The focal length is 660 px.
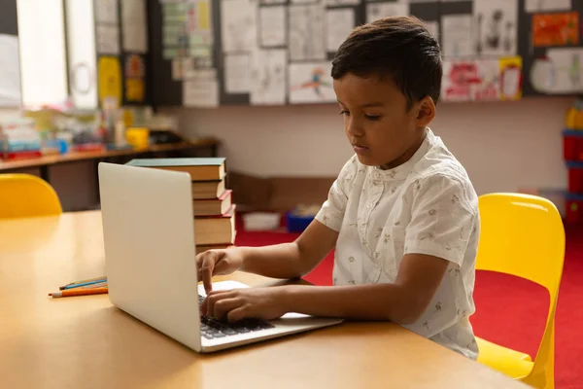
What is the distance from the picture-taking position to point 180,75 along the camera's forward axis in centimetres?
500

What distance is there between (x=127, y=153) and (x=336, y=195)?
10.2 feet

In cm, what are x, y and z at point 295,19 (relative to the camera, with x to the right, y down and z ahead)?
(3, -122, 464)

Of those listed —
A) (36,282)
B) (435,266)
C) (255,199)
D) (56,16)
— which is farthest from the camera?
(255,199)

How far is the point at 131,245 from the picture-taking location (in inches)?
36.3

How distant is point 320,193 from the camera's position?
4883mm

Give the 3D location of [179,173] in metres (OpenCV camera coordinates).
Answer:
(-0.13, -0.02, 0.75)

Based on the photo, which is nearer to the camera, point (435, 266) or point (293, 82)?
point (435, 266)

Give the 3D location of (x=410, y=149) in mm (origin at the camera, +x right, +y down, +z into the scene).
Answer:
(203, -77, 1130)

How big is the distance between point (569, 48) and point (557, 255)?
3306mm

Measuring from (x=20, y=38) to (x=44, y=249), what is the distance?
2859mm

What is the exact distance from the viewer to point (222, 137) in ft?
17.1

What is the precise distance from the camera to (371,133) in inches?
42.0

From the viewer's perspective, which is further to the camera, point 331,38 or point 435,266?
point 331,38

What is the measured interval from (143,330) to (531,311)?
89.8 inches

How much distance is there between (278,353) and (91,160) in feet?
12.2

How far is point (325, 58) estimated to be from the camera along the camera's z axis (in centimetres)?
459

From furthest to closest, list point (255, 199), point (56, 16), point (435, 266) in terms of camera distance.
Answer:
1. point (255, 199)
2. point (56, 16)
3. point (435, 266)

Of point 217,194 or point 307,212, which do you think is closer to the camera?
point 217,194

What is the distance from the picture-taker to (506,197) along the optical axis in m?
1.43

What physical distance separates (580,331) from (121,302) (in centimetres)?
210

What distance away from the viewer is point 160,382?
0.73m

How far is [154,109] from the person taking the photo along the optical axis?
520 cm
